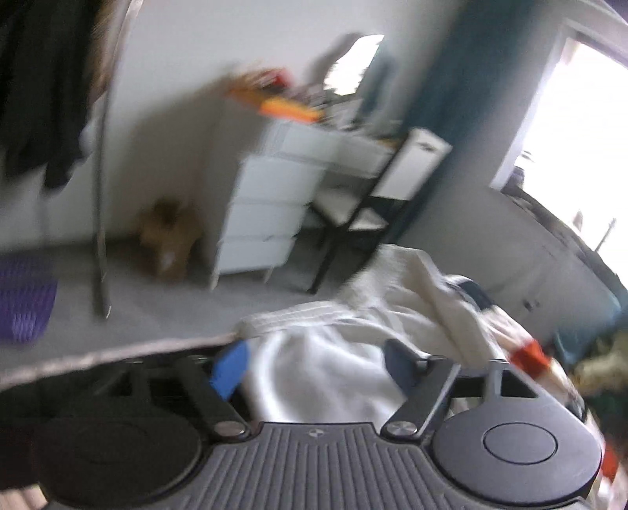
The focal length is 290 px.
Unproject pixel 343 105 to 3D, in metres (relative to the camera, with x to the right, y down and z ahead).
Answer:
(0.135, -0.791, 1.223)

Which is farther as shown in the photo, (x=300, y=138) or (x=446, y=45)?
(x=446, y=45)

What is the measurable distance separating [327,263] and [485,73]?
1.485m

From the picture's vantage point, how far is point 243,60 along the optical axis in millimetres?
942

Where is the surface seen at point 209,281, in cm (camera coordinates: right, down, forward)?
(-44.8, 3.0, 120.1)

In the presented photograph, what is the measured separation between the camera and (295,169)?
41.34 inches

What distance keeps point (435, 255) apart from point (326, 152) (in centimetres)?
104.4

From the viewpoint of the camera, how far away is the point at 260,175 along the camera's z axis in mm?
981

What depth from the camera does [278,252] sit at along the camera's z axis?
1303 mm

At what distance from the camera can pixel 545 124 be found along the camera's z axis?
1.205m

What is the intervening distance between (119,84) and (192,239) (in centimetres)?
71.1

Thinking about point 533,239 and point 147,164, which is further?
point 533,239

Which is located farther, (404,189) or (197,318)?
(404,189)

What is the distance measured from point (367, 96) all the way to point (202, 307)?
1341 millimetres

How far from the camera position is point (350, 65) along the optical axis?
116.1 cm

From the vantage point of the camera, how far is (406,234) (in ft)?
6.170

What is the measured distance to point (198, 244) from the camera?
1261 mm
